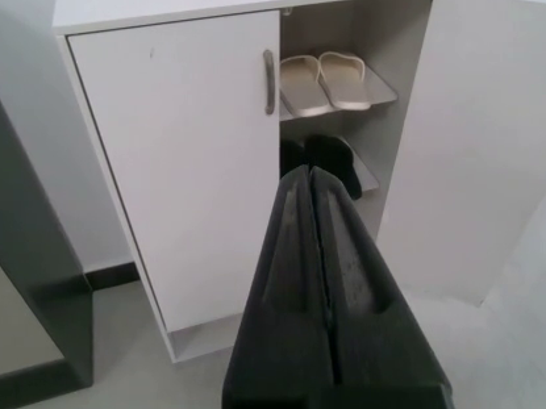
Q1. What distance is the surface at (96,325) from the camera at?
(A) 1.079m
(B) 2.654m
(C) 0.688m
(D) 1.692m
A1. (A) 1.079m

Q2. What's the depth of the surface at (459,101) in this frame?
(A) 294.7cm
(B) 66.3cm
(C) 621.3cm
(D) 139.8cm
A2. (B) 66.3cm

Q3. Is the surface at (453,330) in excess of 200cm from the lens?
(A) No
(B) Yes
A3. (A) No

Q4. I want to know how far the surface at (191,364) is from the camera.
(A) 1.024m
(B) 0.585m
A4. (A) 1.024m

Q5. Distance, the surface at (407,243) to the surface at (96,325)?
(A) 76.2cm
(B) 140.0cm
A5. (A) 76.2cm

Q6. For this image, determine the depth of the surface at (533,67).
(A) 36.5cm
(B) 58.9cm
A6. (B) 58.9cm

